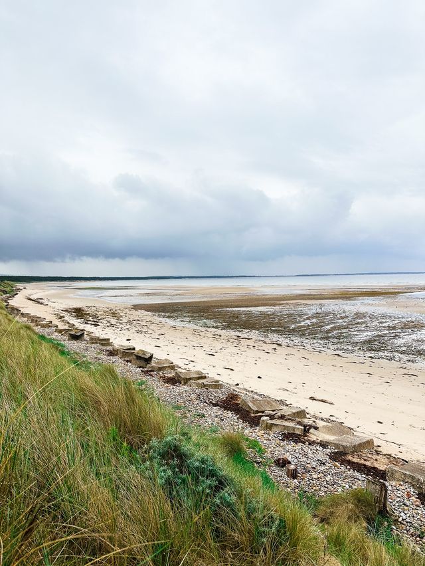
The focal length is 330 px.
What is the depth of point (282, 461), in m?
4.822
